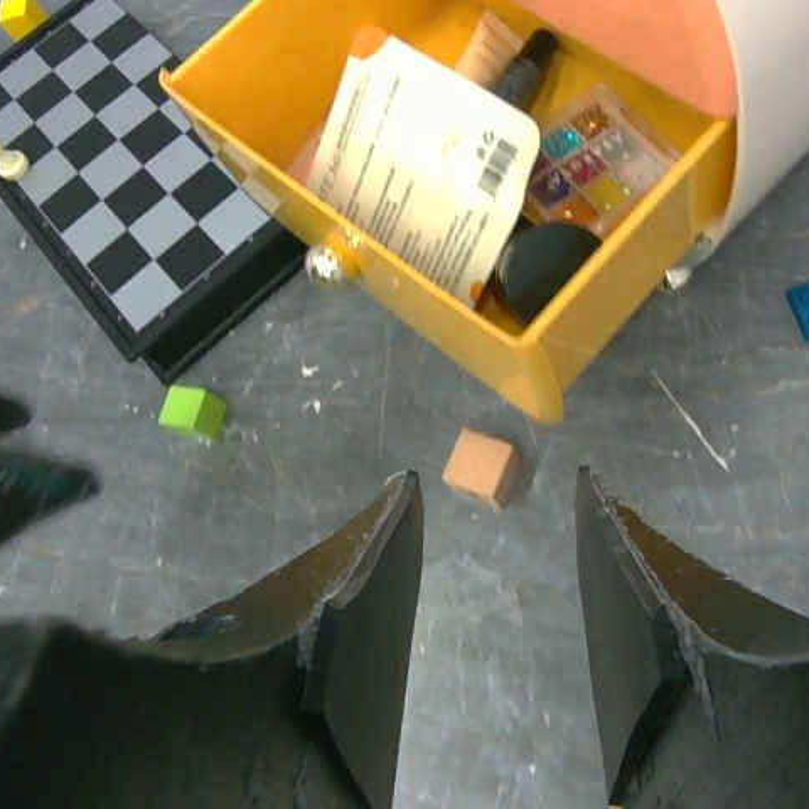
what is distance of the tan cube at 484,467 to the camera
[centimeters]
About 38.0 centimeters.
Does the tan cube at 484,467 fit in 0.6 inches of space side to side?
No.
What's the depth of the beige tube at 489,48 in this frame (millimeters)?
About 369 millimeters.
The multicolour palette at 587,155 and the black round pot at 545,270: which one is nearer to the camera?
The black round pot.
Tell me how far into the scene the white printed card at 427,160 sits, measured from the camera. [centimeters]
About 31.3 centimeters.
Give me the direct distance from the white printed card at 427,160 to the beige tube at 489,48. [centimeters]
About 9.8 centimeters.
